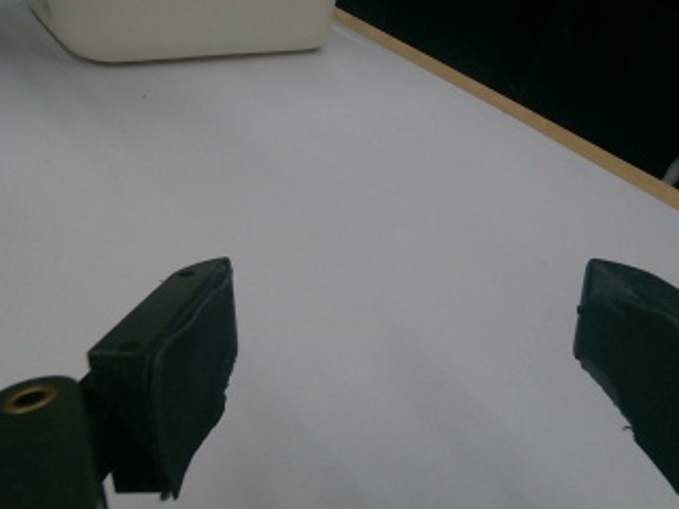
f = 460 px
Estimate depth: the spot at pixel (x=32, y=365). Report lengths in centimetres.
Roughly 17.2 cm.
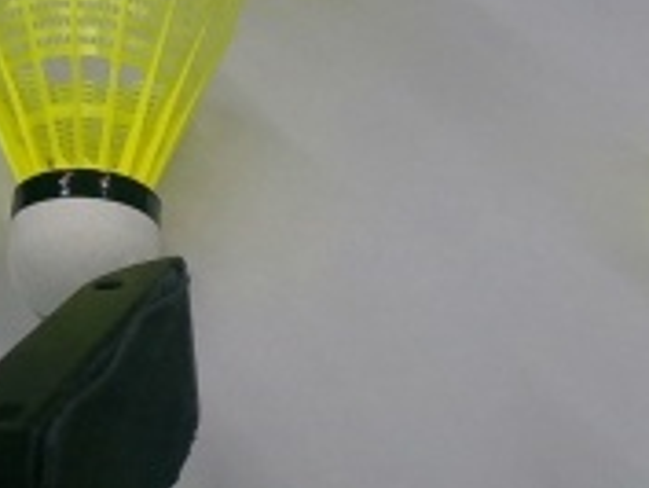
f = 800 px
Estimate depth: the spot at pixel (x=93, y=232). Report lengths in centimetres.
Roughly 14.6 cm.
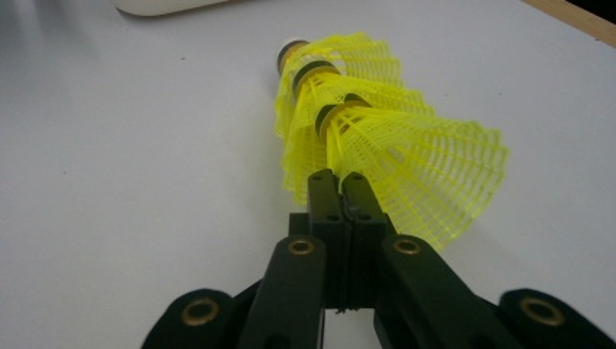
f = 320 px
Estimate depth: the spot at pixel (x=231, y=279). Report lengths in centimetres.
Roughly 12.7 cm.
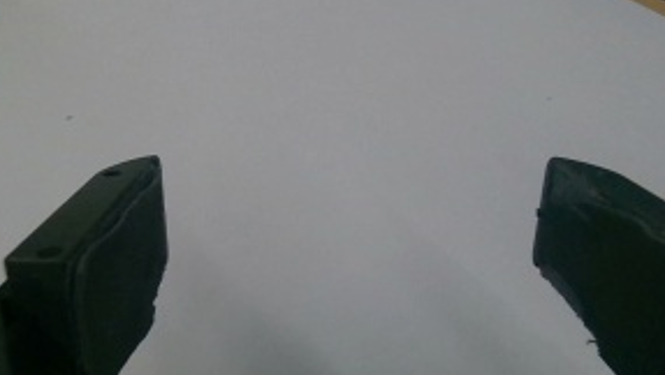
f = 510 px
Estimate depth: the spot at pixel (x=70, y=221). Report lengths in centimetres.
Roughly 7.2 cm.
